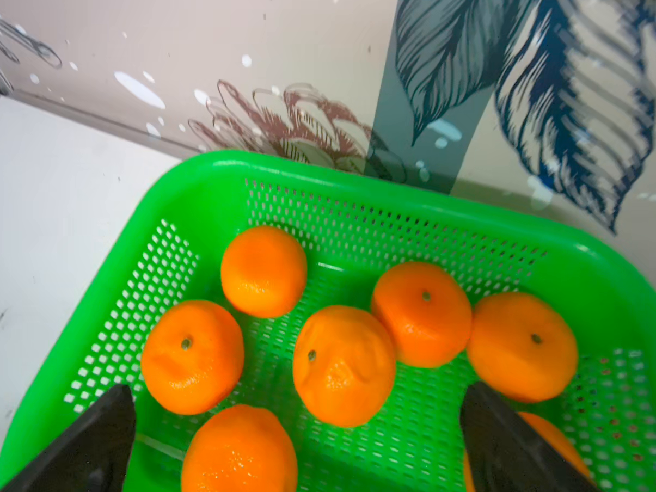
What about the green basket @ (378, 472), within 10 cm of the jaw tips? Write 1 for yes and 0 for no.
0

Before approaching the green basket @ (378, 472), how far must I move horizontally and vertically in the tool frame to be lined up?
right: 5.8 cm / down: 20.3 cm

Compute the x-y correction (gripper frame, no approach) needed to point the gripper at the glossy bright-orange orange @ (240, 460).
left: 3.6 cm / down: 15.0 cm

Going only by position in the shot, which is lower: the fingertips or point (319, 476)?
point (319, 476)

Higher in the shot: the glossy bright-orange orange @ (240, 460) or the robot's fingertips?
the robot's fingertips

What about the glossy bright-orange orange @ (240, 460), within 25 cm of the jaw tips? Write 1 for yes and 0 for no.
1

